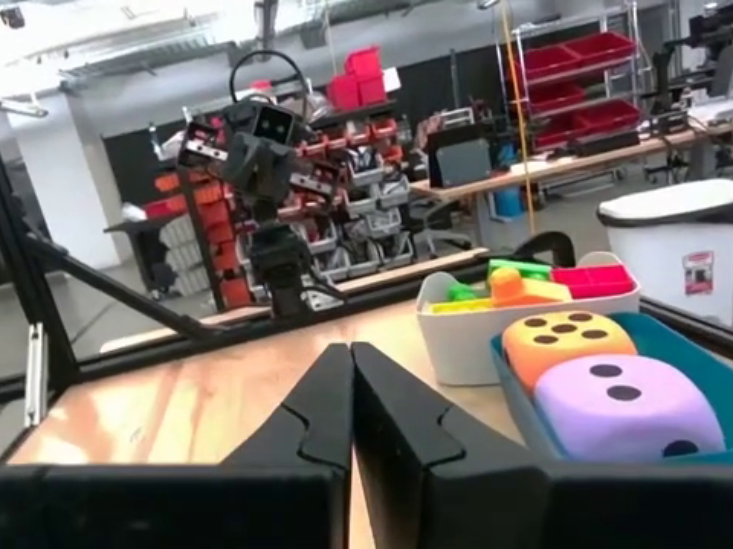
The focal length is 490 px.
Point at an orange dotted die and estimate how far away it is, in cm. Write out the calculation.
Position in the image: (552, 337)
Opposite edges: (508, 362), (614, 323)
Size in pixels = sqrt((614 - 508)**2 + (362 - 323)**2) = 113 px
Actual size ~ 8.2 cm
Distance from the camera = focal length * actual size / size in pixels = 490 * 8.2 / 113 = 35.6 cm
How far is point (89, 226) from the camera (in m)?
5.22
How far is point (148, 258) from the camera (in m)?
3.96
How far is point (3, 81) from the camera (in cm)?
489.0
